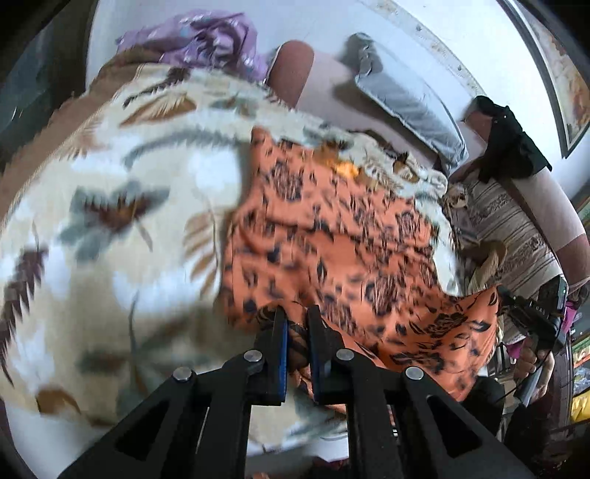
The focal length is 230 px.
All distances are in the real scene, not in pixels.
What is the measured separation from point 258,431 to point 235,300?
14.8 cm

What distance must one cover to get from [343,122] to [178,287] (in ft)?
2.211

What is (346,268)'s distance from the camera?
0.304 metres

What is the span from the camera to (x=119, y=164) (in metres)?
0.245

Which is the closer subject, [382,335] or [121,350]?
[121,350]

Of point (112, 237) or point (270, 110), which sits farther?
point (270, 110)

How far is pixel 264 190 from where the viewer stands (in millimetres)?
300

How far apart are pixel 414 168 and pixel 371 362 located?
0.835m

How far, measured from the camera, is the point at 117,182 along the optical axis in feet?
0.755

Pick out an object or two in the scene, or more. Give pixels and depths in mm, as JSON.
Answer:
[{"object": "cloth", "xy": [332, 236], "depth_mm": 359}, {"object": "blanket", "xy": [111, 221], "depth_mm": 199}]

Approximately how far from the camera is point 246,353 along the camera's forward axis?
0.078 meters

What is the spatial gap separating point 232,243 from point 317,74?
0.606m

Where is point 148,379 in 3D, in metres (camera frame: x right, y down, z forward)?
(-0.132, 0.114, 0.151)

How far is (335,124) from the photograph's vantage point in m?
0.626

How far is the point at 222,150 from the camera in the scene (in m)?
0.350

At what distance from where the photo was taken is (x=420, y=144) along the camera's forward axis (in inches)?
27.26

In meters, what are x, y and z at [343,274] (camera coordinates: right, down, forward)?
(0.066, 0.028, 0.298)

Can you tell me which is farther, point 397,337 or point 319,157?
point 319,157
